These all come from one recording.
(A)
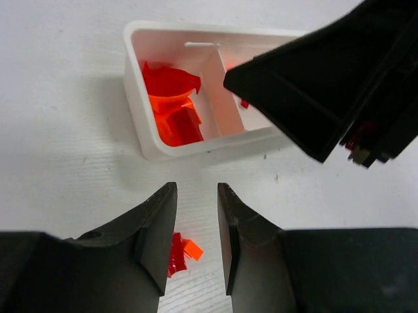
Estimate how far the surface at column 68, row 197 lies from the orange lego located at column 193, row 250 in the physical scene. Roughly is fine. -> 4 inches
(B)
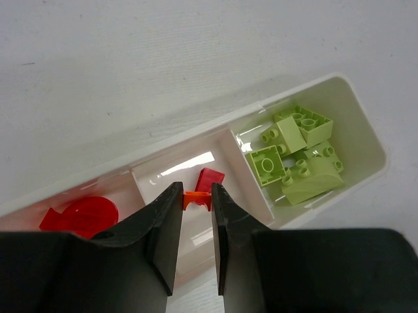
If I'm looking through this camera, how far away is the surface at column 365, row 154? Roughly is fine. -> 9 inches
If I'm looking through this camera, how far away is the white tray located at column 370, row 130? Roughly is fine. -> 9 inches
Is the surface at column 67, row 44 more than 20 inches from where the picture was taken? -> No
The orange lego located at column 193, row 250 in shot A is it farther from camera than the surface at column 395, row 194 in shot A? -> No
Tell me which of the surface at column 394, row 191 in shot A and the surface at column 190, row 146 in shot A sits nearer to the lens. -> The surface at column 190, row 146 in shot A
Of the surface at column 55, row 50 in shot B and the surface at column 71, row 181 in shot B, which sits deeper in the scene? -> The surface at column 55, row 50 in shot B
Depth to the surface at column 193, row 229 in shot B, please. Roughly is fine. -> 9 inches
